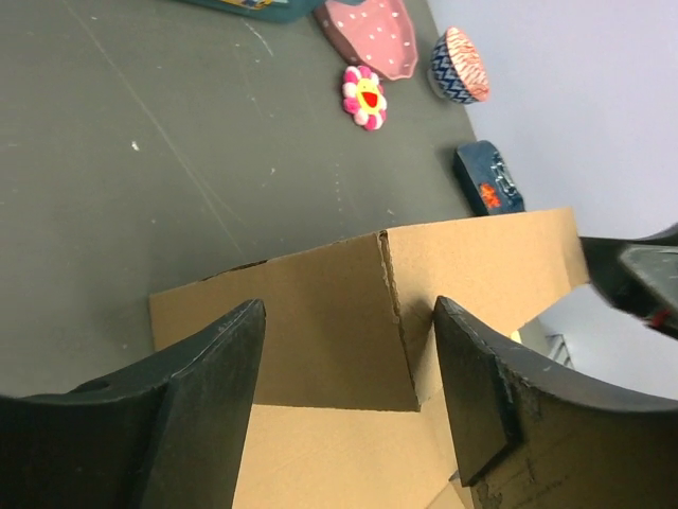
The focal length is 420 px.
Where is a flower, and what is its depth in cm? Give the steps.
Location: (363, 92)
Edges: (364, 66), (364, 128)
Size in pixels = 128 − 66 = 62 px
Real size ≈ 7.1 cm
Distance from the camera = focal length × real size ÷ size in pixels = 420 × 7.1 ÷ 62 = 48.1 cm
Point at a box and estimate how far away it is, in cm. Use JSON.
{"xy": [350, 429], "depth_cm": 34.4}
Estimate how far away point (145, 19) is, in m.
0.30
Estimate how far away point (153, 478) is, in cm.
6.9
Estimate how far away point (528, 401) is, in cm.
7.1
